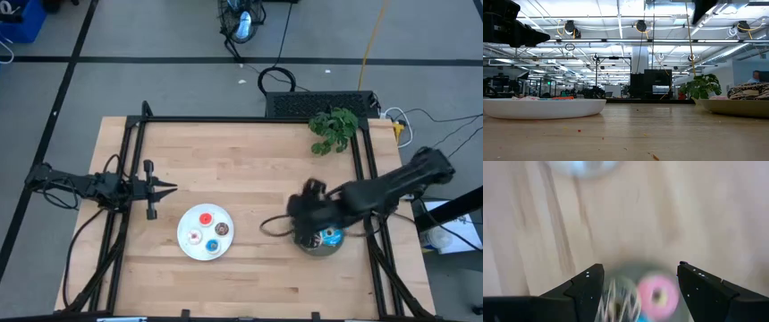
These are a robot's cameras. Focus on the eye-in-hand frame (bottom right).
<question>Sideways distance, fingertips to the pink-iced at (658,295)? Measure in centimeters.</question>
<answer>right 5</answer>
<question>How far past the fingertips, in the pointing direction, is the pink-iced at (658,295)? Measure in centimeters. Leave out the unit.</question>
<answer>14</answer>
